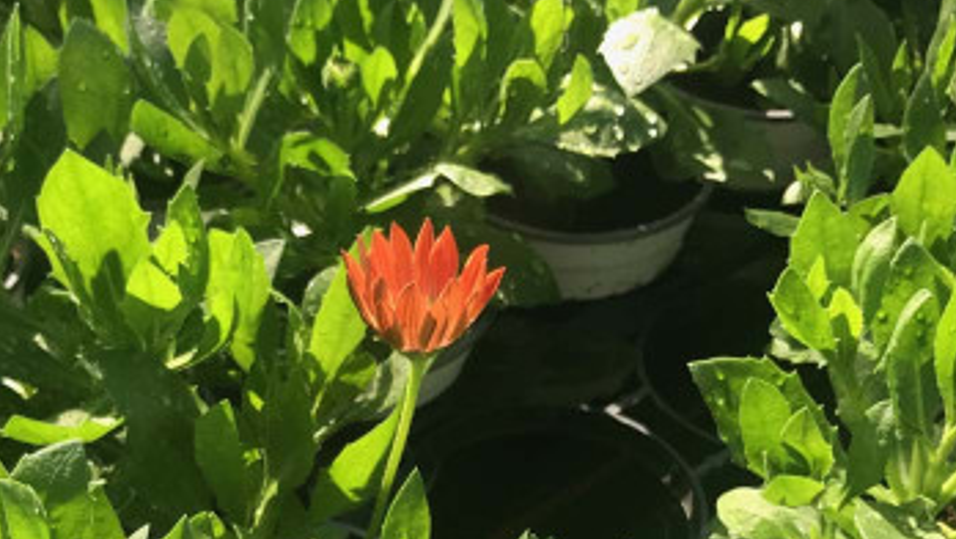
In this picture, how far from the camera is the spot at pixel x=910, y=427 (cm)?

80.5 centimeters

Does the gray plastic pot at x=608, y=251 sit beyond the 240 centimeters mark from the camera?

No

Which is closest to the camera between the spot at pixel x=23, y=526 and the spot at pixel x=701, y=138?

The spot at pixel x=23, y=526

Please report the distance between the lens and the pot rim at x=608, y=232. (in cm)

113.6 centimeters

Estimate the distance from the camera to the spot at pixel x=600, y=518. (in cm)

108.1 centimeters

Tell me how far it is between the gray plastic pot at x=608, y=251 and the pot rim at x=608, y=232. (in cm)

0.9 centimeters

